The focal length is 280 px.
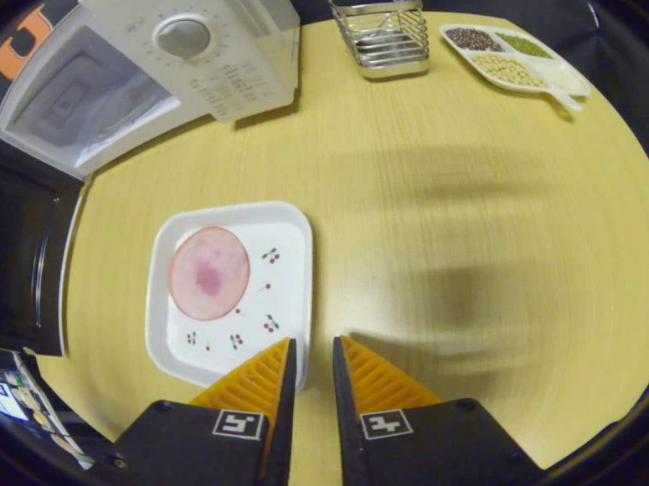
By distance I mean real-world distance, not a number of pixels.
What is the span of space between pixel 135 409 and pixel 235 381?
254mm

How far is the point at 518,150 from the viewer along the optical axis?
163mm

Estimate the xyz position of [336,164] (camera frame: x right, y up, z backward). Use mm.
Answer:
(10, 71, -205)

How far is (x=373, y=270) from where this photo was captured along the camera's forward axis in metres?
0.175

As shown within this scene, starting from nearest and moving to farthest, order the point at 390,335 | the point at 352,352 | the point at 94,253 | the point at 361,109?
1. the point at 352,352
2. the point at 390,335
3. the point at 361,109
4. the point at 94,253

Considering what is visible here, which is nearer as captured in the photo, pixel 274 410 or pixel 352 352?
pixel 274 410

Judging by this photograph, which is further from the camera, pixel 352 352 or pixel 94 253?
pixel 94 253

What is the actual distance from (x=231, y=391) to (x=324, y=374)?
0.290 ft

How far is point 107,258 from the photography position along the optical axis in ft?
0.849

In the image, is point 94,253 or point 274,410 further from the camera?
point 94,253

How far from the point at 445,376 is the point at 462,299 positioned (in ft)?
0.190

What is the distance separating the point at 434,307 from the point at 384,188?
0.100m

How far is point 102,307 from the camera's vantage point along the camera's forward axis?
0.790ft

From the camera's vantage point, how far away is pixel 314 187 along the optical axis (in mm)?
205

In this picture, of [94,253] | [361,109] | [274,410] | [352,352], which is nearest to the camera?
[274,410]

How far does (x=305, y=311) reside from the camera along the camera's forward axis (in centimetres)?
16.7

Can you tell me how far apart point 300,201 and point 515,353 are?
0.204 meters

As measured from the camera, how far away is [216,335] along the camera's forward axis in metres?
0.187

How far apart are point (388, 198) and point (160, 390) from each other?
29.2 cm

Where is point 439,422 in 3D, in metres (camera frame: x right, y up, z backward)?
(0.038, -0.065, -0.060)

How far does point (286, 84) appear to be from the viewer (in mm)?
203

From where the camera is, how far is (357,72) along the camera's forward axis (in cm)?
23.2

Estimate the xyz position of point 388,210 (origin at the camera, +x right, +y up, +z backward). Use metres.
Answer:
(0.045, 0.026, -0.183)
